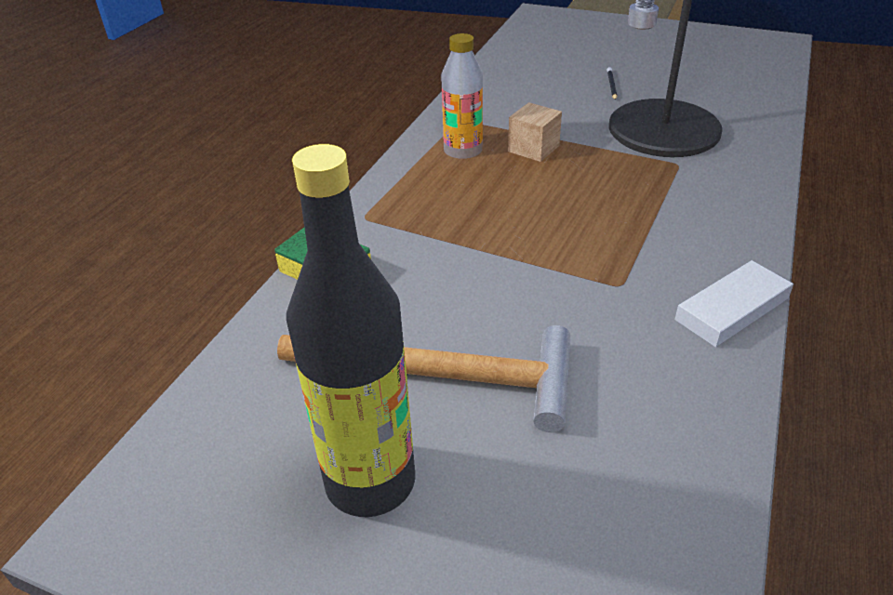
The range from the camera to the bottle at [462, 99] is 0.9 m.
The estimated distance from the bottle at [462, 99] to the hammer at [498, 372] is 0.4 m.
The hammer at [498, 372] appears at a camera distance of 0.7 m.
The box at [733, 302] sits 0.7 m from the camera.
Ranking the surface at [20, 84] and the surface at [886, 379] by depth, the farther comes out as the surface at [20, 84].
